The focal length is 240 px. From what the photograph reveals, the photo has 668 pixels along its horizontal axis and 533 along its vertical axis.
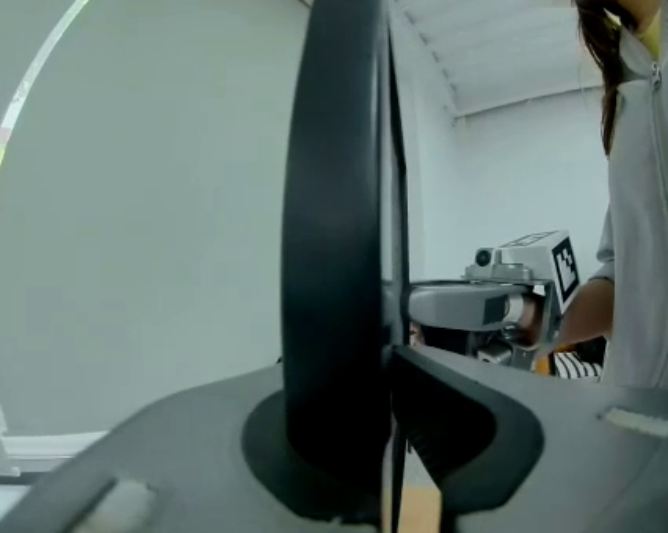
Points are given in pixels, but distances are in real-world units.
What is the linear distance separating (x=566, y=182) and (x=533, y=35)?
1.36 m

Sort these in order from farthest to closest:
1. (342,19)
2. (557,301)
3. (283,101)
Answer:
(283,101), (557,301), (342,19)

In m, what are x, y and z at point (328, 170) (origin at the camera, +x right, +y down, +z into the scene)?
(-0.002, -0.024, 0.056)

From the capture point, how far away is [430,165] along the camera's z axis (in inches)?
57.90

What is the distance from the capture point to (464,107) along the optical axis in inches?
74.01

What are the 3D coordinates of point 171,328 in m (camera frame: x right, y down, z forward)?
(-0.477, 0.189, 0.652)

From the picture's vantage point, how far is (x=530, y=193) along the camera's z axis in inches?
65.38

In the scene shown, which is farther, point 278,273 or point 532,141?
point 532,141

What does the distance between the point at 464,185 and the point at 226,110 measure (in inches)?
85.66

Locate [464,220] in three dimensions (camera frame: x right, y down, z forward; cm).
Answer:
(128.2, -43.9, 206.2)

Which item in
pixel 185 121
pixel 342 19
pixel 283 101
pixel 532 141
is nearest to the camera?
pixel 342 19

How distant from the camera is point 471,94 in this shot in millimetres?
1817

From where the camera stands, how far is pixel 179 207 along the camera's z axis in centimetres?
65.6

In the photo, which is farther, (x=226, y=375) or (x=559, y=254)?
(x=226, y=375)

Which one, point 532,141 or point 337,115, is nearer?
point 337,115

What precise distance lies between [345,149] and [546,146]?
2.70 meters

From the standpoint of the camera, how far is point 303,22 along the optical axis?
88.7 centimetres

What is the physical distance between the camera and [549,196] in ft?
5.09

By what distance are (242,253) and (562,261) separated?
2.743 feet

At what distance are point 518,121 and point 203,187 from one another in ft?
8.94

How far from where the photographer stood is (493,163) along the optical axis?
1.86 meters

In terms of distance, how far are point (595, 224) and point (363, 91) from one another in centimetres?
260.4

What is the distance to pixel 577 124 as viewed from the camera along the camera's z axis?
1.27 meters
